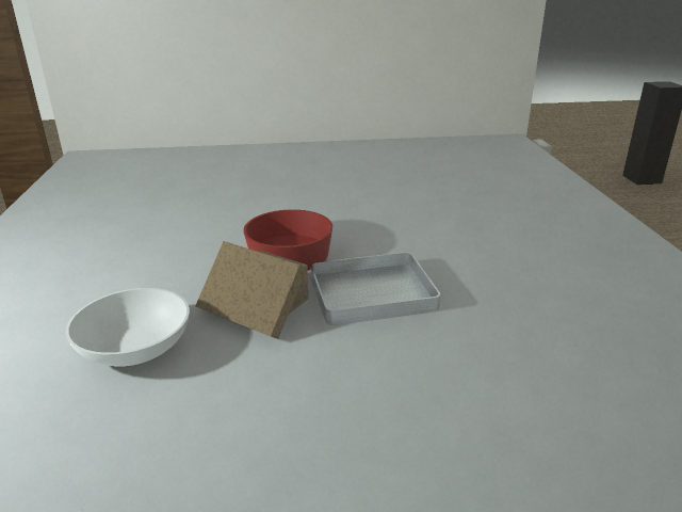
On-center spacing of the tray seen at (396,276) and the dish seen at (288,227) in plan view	160 millimeters
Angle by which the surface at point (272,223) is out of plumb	10°
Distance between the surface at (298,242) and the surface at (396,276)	172 millimeters
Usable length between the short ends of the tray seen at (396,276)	140 millimeters
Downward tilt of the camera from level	28°
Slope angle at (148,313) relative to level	44°
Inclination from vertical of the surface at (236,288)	43°
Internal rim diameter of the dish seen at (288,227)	121 millimeters
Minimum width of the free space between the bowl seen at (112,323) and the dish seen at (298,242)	144 millimeters
